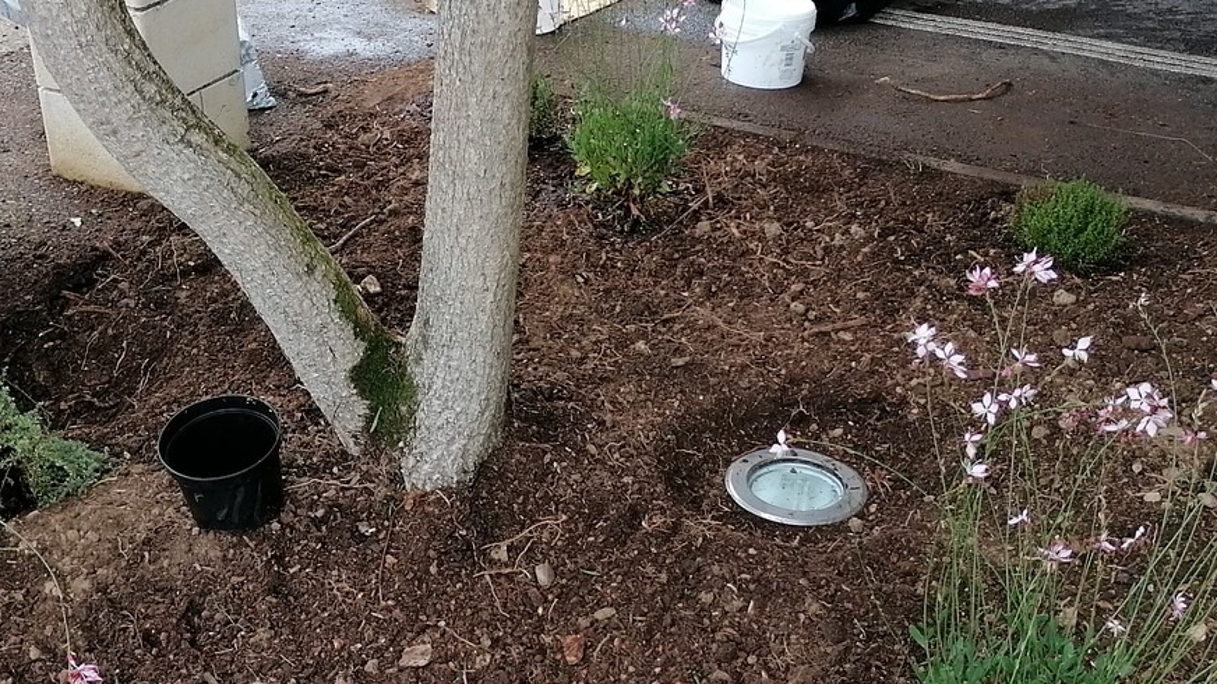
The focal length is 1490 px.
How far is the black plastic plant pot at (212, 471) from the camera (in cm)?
308.4
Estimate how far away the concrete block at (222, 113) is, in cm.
465.2
